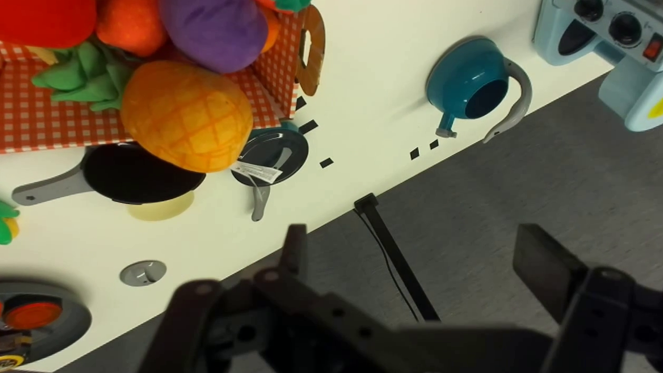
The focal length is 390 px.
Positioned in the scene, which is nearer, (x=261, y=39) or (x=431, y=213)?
(x=261, y=39)

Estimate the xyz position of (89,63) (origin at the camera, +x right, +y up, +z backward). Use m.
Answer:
(-0.185, 0.094, -0.297)

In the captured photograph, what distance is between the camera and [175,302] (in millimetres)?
103

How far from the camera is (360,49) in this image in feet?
1.635

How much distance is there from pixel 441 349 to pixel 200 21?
0.262 metres

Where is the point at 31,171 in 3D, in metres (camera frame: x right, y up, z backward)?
(-0.344, 0.017, -0.446)

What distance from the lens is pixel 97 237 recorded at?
1.871 feet

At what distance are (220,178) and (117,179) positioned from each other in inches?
6.29

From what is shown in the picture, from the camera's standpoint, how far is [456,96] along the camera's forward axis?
0.565 metres

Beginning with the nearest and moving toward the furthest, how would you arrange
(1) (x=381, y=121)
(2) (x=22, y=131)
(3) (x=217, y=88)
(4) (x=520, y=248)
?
(4) (x=520, y=248)
(3) (x=217, y=88)
(2) (x=22, y=131)
(1) (x=381, y=121)

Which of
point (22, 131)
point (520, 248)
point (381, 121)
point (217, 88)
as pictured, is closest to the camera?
point (520, 248)

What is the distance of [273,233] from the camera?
770 millimetres

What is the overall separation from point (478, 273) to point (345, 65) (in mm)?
765

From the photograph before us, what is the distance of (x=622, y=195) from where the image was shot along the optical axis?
3.240ft

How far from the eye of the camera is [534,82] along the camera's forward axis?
729 millimetres

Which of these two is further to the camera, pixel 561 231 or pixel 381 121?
pixel 561 231

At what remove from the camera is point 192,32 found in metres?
0.271

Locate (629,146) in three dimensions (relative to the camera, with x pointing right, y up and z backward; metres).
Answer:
(0.788, 0.107, -1.019)

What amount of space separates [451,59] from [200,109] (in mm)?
407

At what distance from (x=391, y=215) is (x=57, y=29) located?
100.3cm

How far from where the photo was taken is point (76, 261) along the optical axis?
59.2 centimetres

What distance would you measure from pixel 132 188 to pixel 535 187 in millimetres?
1012

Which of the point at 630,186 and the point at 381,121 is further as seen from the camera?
the point at 630,186
